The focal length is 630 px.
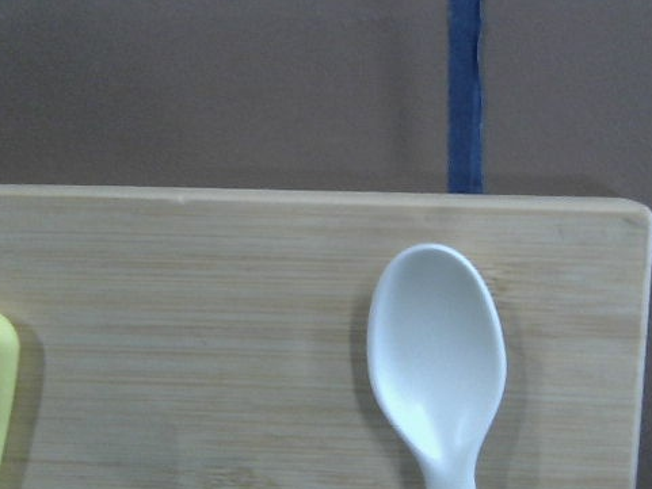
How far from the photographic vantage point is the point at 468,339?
15.2cm

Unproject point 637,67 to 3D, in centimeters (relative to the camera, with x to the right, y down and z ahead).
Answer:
(8.3, -4.7, 16.2)

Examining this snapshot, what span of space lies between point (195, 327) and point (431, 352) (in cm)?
6.1

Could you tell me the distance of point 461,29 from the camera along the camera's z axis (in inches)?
6.50

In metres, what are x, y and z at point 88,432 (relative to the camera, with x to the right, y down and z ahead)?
(-0.063, 0.050, 0.175)

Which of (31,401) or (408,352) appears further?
(31,401)

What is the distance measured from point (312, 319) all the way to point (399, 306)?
25 millimetres

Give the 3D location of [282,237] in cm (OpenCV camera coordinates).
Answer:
(-1.1, -0.2, 16.2)

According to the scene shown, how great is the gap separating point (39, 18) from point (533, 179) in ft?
0.47

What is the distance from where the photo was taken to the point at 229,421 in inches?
6.71

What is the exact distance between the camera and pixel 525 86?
0.17 m

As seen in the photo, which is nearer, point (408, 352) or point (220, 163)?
point (408, 352)

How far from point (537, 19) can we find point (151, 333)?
132mm

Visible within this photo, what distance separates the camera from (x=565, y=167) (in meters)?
0.17

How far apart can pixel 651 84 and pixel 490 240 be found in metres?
0.06

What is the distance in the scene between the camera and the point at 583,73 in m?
0.16

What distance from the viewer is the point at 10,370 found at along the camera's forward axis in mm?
169

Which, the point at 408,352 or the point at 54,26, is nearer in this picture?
the point at 408,352

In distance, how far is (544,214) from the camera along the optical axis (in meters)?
0.15

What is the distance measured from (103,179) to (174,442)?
0.245 feet

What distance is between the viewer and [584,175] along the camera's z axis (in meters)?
0.17
